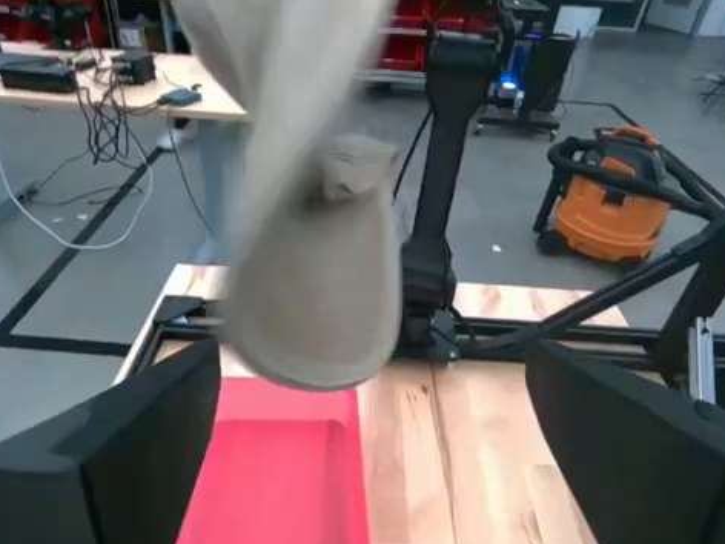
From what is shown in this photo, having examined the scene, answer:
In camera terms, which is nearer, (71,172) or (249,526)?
(249,526)

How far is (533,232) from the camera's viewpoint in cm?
282.6

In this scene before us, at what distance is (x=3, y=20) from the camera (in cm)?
379.9

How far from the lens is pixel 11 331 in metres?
1.883

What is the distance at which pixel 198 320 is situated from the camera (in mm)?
733

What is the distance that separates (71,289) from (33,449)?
2.404m

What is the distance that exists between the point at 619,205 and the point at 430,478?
2.188m

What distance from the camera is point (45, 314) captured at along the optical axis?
77.67 inches

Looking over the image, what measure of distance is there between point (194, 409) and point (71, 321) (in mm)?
2201

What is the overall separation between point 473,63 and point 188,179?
9.032ft

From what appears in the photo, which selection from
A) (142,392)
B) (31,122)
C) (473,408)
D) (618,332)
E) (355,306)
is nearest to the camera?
(142,392)

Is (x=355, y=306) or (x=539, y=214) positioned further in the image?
(x=539, y=214)

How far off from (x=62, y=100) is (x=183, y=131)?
1.756 m

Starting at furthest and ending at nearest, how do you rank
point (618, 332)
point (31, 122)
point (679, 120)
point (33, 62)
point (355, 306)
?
point (679, 120) → point (31, 122) → point (33, 62) → point (618, 332) → point (355, 306)

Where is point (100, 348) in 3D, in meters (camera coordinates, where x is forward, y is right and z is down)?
(1.848, -1.010, 0.293)

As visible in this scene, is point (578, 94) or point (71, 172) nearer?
point (71, 172)

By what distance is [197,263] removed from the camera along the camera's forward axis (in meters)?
2.333

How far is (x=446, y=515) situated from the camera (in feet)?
1.766

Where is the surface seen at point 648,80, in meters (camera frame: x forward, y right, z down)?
(5.264, 2.929, -1.961)

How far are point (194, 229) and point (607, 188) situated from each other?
2041 mm

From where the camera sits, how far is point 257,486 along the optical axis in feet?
1.776

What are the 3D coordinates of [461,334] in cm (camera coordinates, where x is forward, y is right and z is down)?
(75.5, 14.7, 9.3)

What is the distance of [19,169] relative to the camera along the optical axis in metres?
2.920
